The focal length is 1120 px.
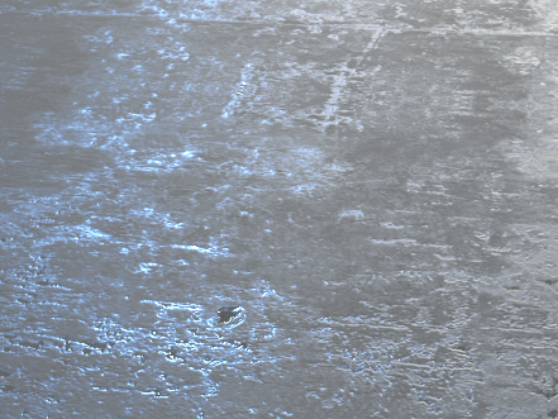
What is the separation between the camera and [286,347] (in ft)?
7.24

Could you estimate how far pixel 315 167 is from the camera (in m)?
2.66

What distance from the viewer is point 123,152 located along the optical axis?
2.78m

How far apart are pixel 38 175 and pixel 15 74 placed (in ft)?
1.64

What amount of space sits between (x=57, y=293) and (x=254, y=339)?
452 mm

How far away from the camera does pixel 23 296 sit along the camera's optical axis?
239 centimetres

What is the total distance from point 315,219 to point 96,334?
1.79ft

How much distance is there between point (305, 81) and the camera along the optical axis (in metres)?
2.97

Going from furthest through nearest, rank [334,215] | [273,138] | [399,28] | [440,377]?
[399,28] → [273,138] → [334,215] → [440,377]

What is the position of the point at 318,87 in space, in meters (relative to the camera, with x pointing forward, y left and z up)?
(2.94, -0.10, 0.32)

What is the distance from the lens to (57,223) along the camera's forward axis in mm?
2582

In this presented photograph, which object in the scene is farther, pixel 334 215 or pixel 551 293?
pixel 334 215

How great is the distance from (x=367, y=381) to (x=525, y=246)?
1.67 feet

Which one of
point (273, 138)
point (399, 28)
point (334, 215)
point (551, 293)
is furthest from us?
point (399, 28)

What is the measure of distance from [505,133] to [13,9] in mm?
1579

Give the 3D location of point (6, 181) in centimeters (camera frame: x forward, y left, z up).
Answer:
(273, 64, 7)

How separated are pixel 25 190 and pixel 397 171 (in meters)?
0.87

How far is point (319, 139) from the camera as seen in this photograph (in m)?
2.75

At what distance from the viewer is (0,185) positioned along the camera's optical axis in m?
2.71

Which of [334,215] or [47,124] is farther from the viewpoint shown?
[47,124]

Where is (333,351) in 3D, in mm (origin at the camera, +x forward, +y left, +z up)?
(2187, -107, -275)

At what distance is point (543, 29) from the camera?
3084 mm

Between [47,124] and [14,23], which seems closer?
[47,124]
